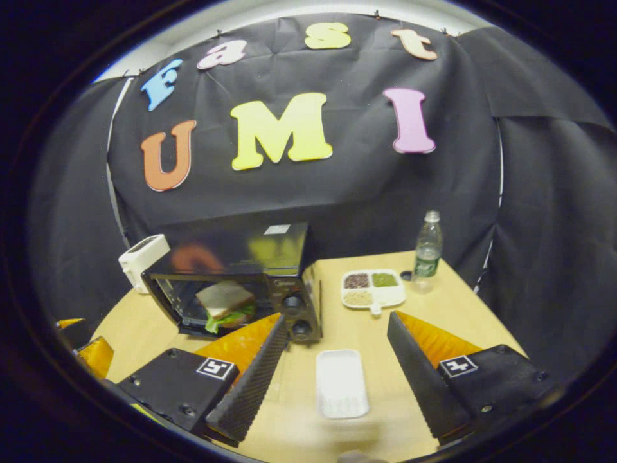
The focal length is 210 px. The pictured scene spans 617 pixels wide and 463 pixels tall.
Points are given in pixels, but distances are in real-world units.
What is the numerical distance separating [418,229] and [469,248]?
0.32 meters

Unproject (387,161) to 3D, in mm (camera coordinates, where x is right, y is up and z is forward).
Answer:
(262, 274, 632)

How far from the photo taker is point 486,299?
710 millimetres

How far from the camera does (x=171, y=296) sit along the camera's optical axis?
36.0cm

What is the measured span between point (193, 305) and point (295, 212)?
47.2cm

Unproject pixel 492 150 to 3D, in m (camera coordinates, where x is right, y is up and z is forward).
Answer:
(0.748, 0.395, 0.535)

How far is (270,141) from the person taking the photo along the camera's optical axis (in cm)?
65.8

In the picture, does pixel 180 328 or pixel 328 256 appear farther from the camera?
pixel 328 256

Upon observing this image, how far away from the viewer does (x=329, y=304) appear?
488 millimetres

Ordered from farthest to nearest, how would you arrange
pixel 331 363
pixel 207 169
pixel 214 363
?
pixel 207 169 > pixel 331 363 > pixel 214 363

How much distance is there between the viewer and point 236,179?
705mm

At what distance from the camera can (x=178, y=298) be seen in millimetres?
379

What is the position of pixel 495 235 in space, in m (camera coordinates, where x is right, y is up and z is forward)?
(0.853, -0.012, 0.661)

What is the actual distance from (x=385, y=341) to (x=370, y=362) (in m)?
0.06

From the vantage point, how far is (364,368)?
11.43 inches

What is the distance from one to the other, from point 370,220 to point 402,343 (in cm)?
65.1

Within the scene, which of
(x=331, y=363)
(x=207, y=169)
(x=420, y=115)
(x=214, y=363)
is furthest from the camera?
(x=207, y=169)

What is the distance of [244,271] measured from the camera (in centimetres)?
31.7

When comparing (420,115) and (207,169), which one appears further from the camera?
(207,169)

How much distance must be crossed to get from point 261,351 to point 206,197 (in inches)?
30.59

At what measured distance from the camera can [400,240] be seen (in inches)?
28.65

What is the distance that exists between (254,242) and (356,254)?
1.459 ft
